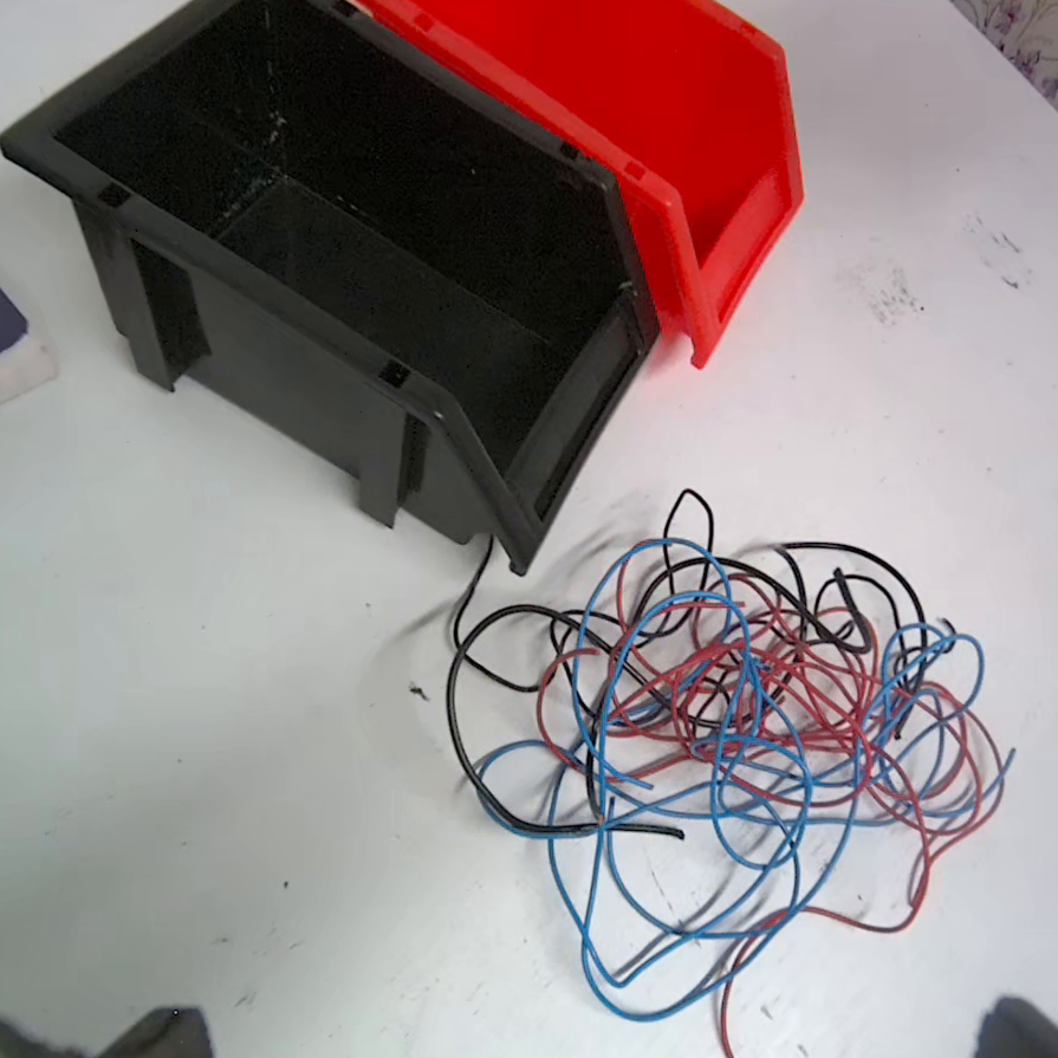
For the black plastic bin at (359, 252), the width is 0.128 m.
